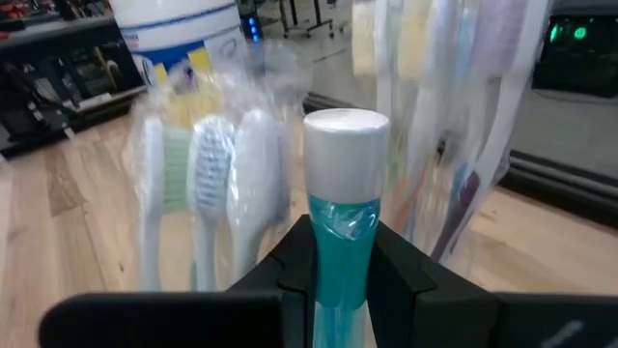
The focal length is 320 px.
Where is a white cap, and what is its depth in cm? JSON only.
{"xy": [346, 131], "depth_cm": 7.4}
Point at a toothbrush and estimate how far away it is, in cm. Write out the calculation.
Pixel: (210, 148)
Endpoints: (188, 200), (224, 205)
Size in the image = √((224 − 188)² + (205 − 200)²) = 36 px
True size ≈ 1.1 cm
Depth = focal length × true size / size in the image = 320 × 1.1 / 36 = 9.8 cm
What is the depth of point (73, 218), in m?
0.36
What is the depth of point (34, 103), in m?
0.56
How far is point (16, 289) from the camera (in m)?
0.29
